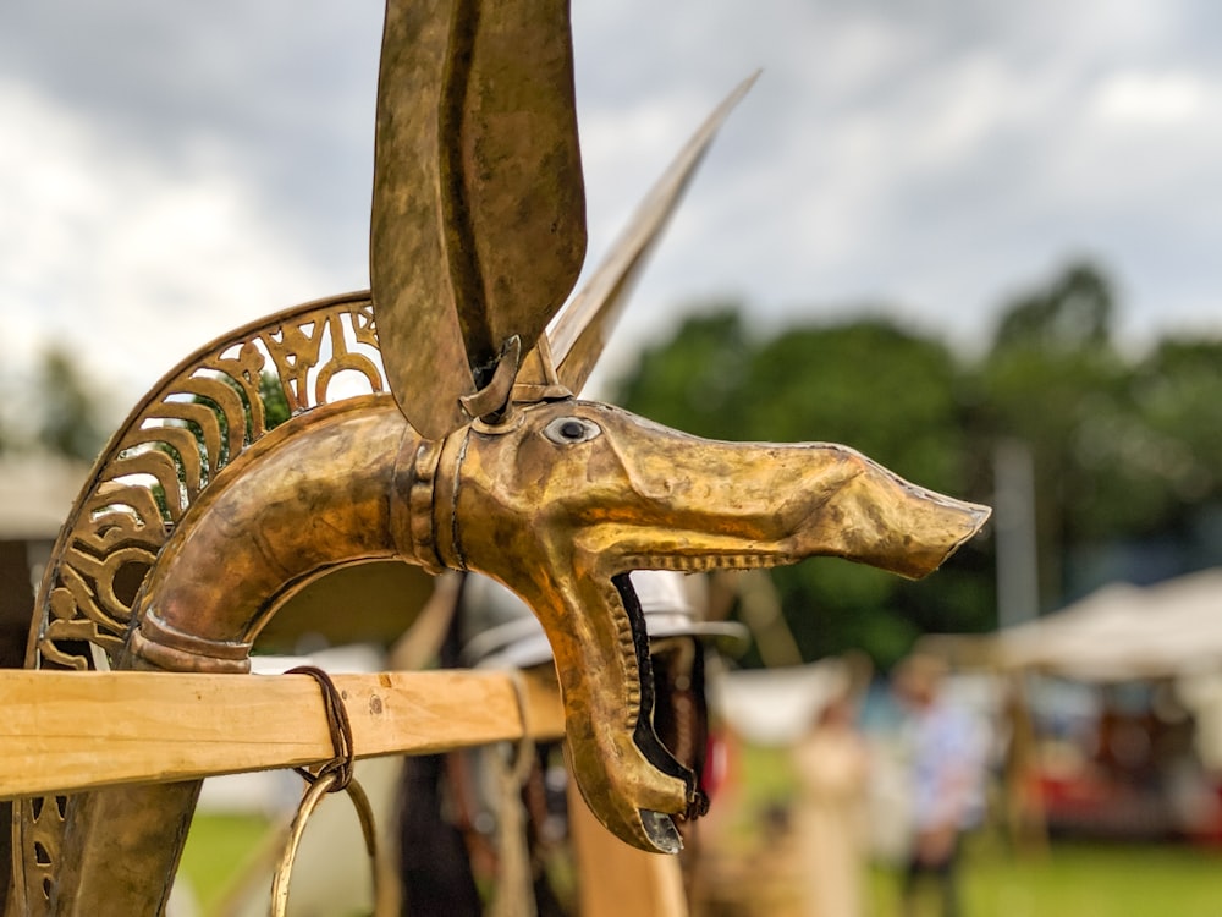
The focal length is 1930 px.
How far is the spot at pixel column 181, row 410 beyond the spot at pixel column 486, row 122 as seen from the camera, in cm?
approximately 14.1 cm
In the actual world, the knotted leather cord at pixel column 334, row 728 is how far from the spot at pixel column 650, row 783, in cm?
approximately 15.4 cm
What is the distance between the spot at pixel column 181, row 410 and the spot at pixel column 397, row 298, measured point to point, in cm?
approximately 18.0 cm
camera to the knotted leather cord at pixel column 334, row 728 distance pls
In cm, please.
approximately 92.0 cm
Range to the spot at pixel column 650, row 783, in cm?
approximately 89.6 cm
